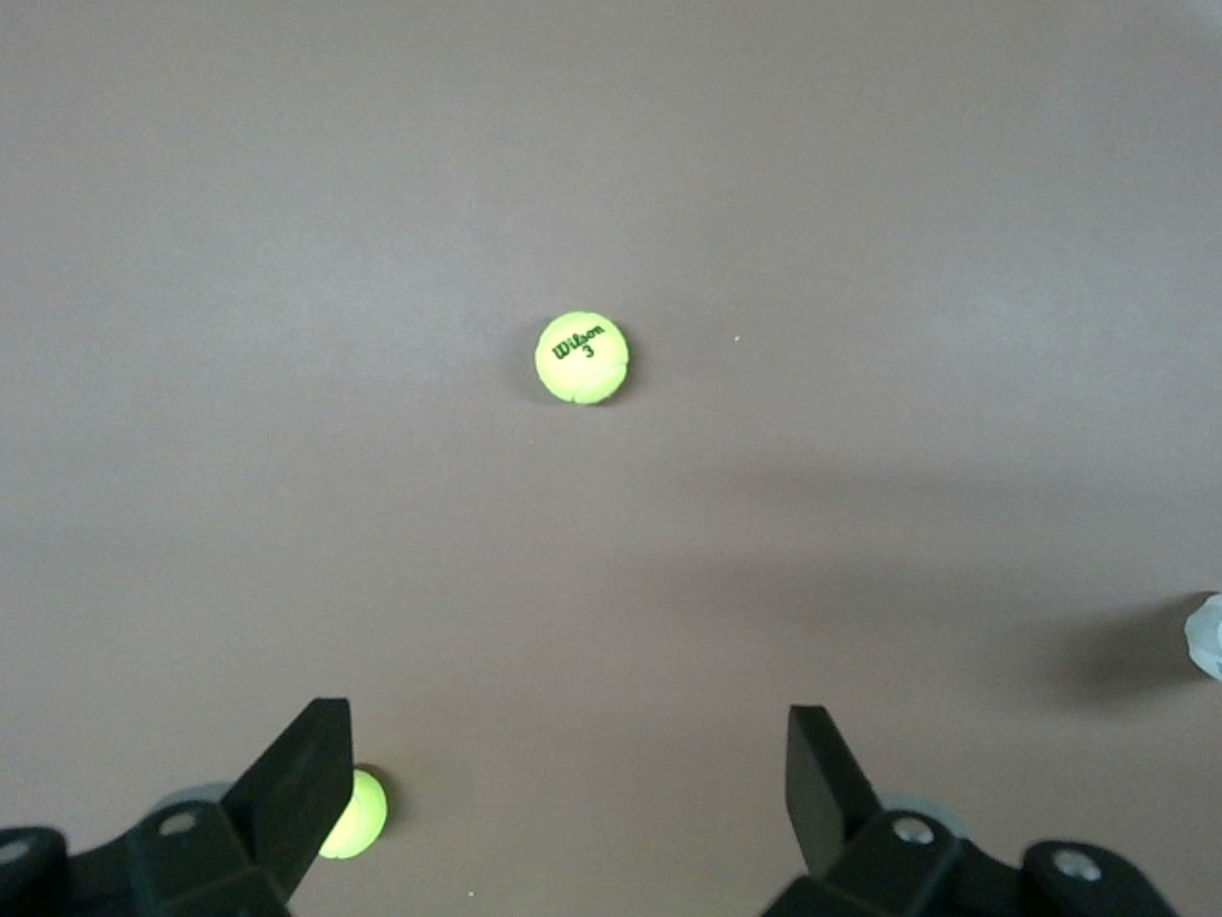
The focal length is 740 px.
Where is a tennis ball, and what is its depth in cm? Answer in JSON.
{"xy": [583, 348], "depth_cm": 53.2}
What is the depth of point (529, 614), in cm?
61.9
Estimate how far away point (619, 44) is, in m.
0.568
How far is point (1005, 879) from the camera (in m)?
0.101
